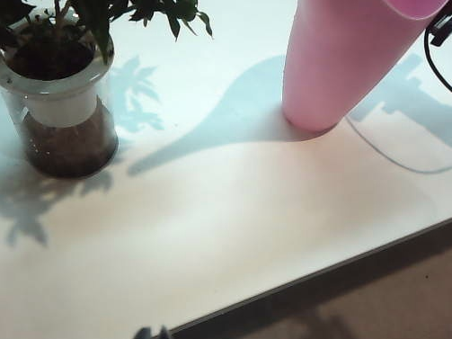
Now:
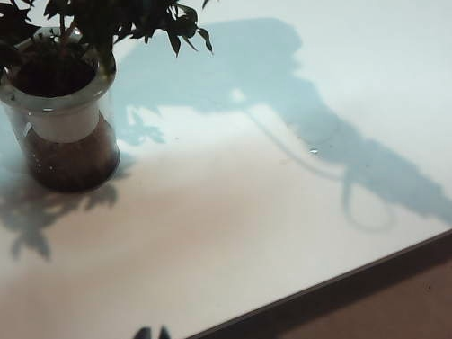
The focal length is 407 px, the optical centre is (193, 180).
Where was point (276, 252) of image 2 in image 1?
[274, 239]
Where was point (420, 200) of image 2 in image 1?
[419, 189]
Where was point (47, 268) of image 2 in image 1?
[43, 254]
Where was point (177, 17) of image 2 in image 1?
[177, 0]
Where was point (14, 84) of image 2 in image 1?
[11, 66]
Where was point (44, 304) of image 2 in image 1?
[41, 290]
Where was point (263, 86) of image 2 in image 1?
[264, 73]
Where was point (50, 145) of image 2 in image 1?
[47, 130]
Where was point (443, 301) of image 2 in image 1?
[440, 290]
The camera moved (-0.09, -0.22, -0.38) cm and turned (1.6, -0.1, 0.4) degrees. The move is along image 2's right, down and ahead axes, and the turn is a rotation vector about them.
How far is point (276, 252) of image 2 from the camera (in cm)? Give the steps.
Match in image 1: (274, 239)
Lens distortion: small
With the camera's turn undone = (274, 239) rotated by (-1.6, 0.1, -0.4) degrees = (276, 250)
Disparity in y = 250 - 252 = -2 px, too small to triangulate
Depth by eye ≈ 43.8 cm
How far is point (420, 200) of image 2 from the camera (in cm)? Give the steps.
Match in image 1: (419, 189)
Lens distortion: small
With the camera's turn undone = (419, 189) rotated by (-1.6, 0.1, -0.4) degrees = (420, 199)
Disparity in y = 199 - 200 = -1 px, too small to triangulate
Depth by eye ≈ 49.2 cm
